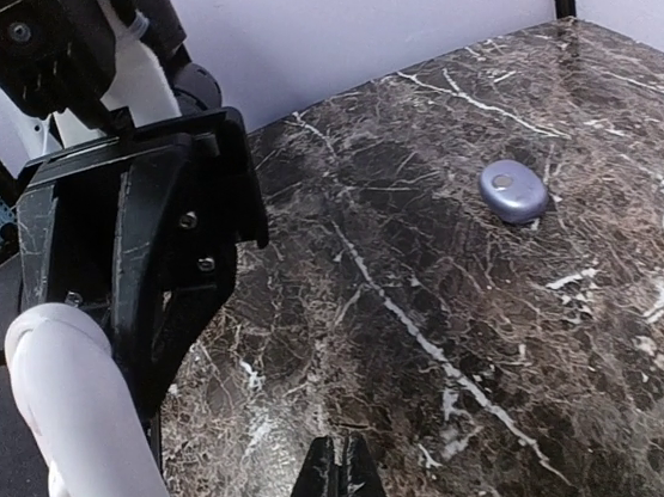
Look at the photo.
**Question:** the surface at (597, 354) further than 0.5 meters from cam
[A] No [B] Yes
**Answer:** A

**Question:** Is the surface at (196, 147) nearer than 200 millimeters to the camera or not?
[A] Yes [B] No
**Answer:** A

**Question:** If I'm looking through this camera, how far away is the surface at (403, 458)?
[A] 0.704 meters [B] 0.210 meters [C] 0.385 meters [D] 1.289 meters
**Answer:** B

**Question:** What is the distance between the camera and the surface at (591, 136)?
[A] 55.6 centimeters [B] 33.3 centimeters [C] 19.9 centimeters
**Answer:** B

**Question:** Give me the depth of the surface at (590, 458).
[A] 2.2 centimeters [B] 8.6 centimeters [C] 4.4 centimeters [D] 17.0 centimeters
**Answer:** D

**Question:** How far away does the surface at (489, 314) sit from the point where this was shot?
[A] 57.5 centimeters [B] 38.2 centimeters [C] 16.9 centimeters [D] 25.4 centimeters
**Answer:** D

